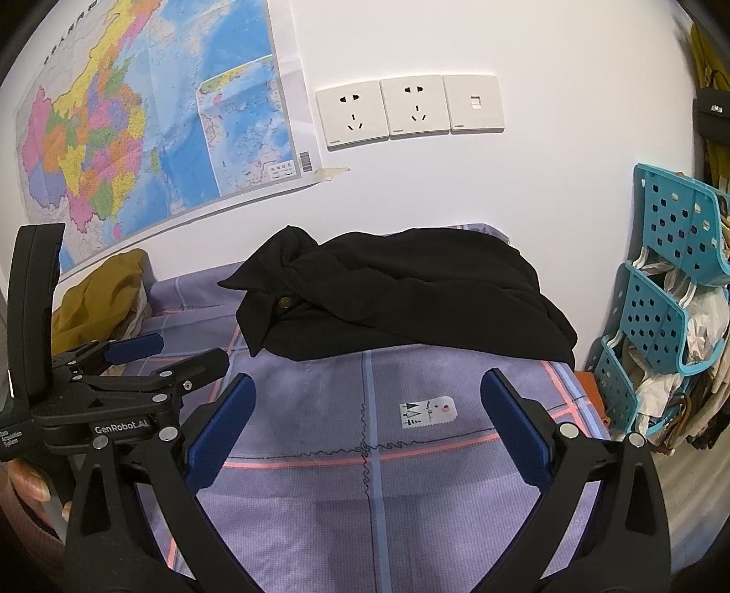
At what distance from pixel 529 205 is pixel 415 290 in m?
0.312

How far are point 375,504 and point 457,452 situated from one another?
0.129 feet

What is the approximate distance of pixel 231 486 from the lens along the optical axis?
9.6 centimetres

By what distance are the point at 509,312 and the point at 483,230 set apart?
26.2 centimetres

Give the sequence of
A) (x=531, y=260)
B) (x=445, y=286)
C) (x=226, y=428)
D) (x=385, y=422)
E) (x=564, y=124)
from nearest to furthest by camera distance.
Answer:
(x=226, y=428) < (x=385, y=422) < (x=445, y=286) < (x=564, y=124) < (x=531, y=260)

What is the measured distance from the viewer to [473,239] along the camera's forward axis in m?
0.209

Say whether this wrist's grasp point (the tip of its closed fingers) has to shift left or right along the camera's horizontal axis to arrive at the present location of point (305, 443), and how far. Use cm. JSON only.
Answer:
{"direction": "left", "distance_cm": 3.0}

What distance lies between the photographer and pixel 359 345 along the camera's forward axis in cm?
15.6

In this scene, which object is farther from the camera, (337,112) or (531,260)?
(531,260)

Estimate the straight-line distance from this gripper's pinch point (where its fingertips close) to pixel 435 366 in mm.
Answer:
35

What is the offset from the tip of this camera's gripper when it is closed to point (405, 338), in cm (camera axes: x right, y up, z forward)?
(2.0, 1.2, 2.4)

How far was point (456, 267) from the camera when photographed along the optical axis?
17.7 cm

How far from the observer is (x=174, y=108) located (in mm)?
165

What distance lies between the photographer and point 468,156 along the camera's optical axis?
1.080ft

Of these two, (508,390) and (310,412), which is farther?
(310,412)

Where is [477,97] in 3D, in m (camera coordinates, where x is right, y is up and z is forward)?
(0.145, 0.260, 0.286)

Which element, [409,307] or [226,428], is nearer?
[226,428]

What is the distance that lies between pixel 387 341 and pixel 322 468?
0.077 metres

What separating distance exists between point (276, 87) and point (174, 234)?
338 mm

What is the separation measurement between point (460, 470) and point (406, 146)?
35.4cm

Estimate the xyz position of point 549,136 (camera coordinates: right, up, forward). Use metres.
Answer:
(0.259, 0.224, 0.293)

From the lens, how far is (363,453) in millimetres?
107

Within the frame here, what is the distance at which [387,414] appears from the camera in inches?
4.81

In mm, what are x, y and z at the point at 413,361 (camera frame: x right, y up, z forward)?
(24, -36, 145)

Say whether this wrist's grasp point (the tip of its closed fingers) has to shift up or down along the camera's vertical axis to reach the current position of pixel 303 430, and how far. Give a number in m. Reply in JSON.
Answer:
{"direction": "down", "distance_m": 0.029}

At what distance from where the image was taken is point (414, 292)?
15.5 cm

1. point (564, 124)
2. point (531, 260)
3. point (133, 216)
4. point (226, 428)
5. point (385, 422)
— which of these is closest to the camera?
point (226, 428)
